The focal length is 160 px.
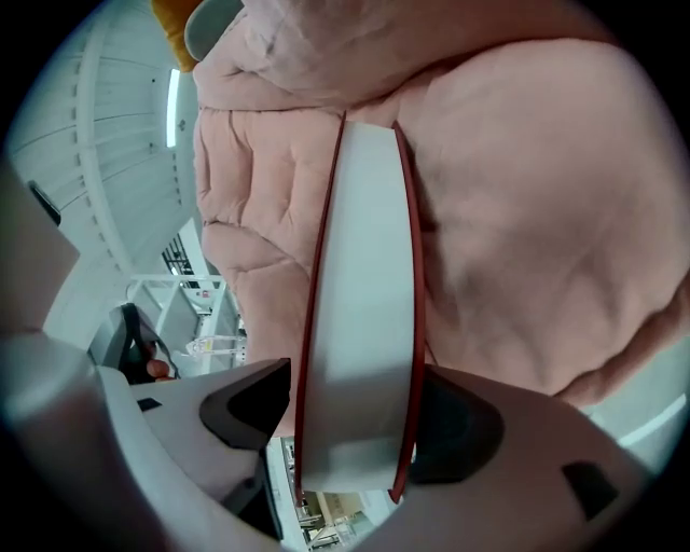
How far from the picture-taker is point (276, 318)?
0.310 meters

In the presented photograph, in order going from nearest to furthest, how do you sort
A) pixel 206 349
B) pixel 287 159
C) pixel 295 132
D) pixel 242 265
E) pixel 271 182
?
pixel 295 132, pixel 287 159, pixel 271 182, pixel 242 265, pixel 206 349

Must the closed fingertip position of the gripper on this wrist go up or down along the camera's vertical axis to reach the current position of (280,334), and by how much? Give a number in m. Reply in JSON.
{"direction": "down", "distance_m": 0.052}

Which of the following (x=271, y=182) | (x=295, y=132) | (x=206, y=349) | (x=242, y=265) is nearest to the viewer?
(x=295, y=132)

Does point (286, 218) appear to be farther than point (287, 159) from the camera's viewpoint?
Yes

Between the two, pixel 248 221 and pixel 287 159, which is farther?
pixel 248 221

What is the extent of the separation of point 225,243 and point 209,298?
3.343 feet

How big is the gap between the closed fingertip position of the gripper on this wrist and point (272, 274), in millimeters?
355

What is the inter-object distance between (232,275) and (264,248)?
0.131 metres

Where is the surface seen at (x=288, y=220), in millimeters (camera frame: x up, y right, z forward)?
(152, -146, 393)

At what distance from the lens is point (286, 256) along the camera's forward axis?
43.6 cm

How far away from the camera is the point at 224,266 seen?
17.45 inches

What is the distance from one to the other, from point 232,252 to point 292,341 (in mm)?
360

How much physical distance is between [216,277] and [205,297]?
0.193 m

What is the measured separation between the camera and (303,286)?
1.248ft

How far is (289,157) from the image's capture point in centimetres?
30.4

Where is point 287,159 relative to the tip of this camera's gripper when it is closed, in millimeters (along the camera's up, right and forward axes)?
(326, -124, 201)

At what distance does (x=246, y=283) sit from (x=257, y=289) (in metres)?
0.059

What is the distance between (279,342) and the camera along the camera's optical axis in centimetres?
27.7

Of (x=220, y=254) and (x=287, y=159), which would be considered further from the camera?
(x=220, y=254)

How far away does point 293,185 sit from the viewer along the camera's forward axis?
0.350m

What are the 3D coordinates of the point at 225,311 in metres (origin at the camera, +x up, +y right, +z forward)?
(-0.252, -0.952, 1.118)

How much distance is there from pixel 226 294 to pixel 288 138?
50.61 inches

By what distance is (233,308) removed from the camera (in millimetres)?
1354

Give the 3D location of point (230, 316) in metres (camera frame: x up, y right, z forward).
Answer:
(-0.326, -1.010, 1.240)

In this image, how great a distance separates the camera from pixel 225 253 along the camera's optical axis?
0.446 metres
